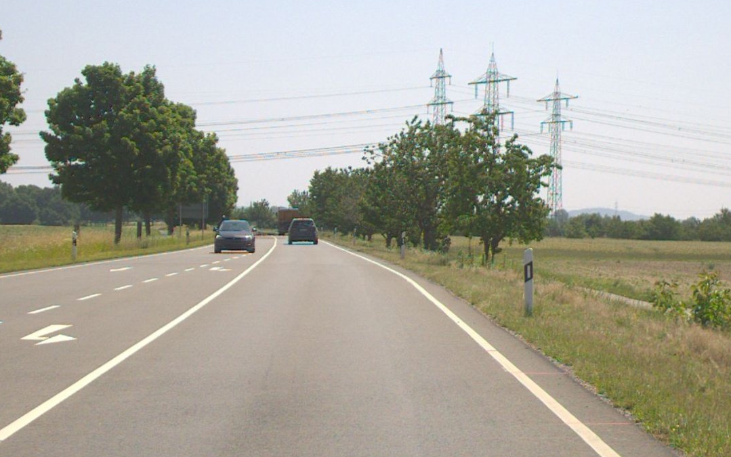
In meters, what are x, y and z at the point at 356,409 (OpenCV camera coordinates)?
(-0.07, 1.40, 18.03)

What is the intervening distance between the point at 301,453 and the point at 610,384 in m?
6.21

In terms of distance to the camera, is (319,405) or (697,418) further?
(319,405)

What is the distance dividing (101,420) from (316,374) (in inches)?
202

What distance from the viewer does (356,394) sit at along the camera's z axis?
64.4 ft

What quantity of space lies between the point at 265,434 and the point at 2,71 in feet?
187

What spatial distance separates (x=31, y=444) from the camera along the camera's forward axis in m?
15.2

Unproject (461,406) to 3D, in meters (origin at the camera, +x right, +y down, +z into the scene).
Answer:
(0.76, 1.40, 18.35)

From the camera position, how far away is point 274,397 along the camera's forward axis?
1920 cm

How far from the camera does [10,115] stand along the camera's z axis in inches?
2792

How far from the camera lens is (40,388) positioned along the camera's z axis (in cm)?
2017

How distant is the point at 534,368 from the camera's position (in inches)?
899

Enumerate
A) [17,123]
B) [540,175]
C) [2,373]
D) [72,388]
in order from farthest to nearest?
1. [540,175]
2. [17,123]
3. [2,373]
4. [72,388]

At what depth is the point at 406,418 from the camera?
56.8ft

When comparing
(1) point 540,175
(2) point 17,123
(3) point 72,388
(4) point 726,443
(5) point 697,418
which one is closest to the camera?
(4) point 726,443

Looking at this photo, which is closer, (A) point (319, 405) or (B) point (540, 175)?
(A) point (319, 405)

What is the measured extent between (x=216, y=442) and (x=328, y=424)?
4.64ft

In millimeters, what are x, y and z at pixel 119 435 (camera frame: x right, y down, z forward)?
(-1679, 1407, 15849)

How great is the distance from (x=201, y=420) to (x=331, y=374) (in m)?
5.05

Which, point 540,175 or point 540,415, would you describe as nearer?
point 540,415

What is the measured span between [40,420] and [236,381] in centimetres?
428

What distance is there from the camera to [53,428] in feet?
53.6

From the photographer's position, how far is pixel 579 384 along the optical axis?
20.7m
